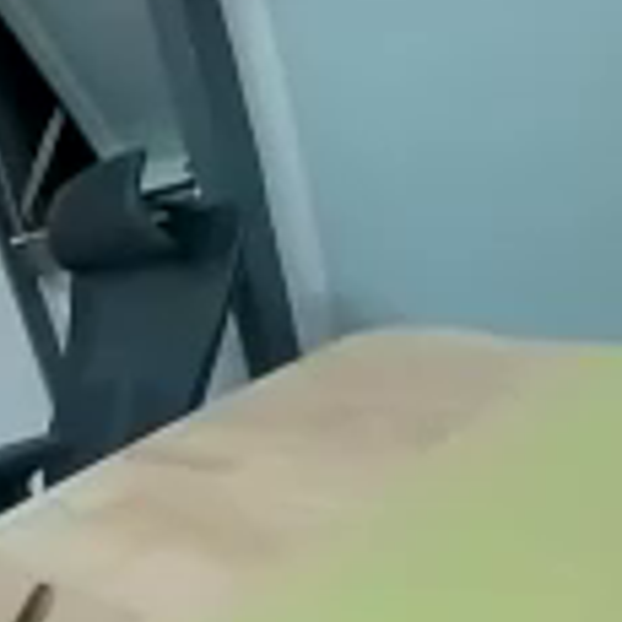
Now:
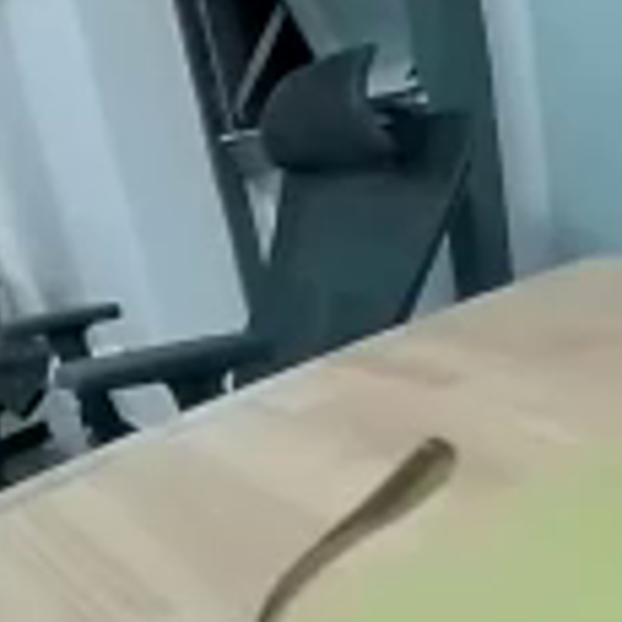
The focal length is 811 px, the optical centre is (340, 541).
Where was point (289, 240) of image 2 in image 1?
[84, 338]
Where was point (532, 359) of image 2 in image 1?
[301, 435]
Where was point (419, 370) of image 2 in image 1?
[201, 457]
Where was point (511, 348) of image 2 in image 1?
[282, 427]
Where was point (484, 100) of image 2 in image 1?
[254, 189]
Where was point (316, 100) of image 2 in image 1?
[98, 202]
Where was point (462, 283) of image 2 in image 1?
[252, 364]
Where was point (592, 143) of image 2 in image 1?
[359, 220]
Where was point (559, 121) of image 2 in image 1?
[327, 203]
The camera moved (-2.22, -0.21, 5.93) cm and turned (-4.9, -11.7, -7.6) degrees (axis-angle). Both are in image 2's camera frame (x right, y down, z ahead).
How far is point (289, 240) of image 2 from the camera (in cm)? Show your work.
Same point in image 1: (84, 338)
Lens distortion: too large to triangulate
Estimated depth ~ 135.0 cm
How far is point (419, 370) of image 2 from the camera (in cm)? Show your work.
Same point in image 1: (201, 457)
Lens distortion: small
Without the rotation = (201, 457) rotated by (4.9, 11.7, 7.6) degrees = (384, 381)
Disparity in x = 384 - 419 = -35 px
Pixels from centre = 384 - 340 = 44 px
Depth = (focal length * move right - pixels from centre * move ahead) / disparity = (811 * (-2.22) - 44 * 5.93) / (-35) = (-1800.42 - 260.92) / (-35) = -2061.34 / (-35) = 58.9 cm
